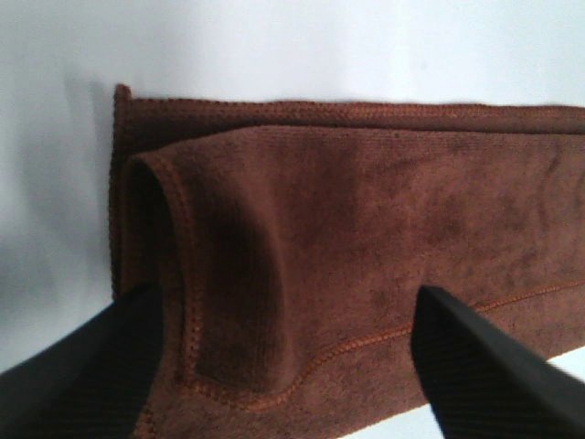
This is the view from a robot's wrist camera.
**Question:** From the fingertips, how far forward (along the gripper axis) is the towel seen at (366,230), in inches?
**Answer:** approximately 2.5 inches

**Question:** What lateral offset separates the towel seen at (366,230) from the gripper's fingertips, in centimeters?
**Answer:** right 3.1 centimeters

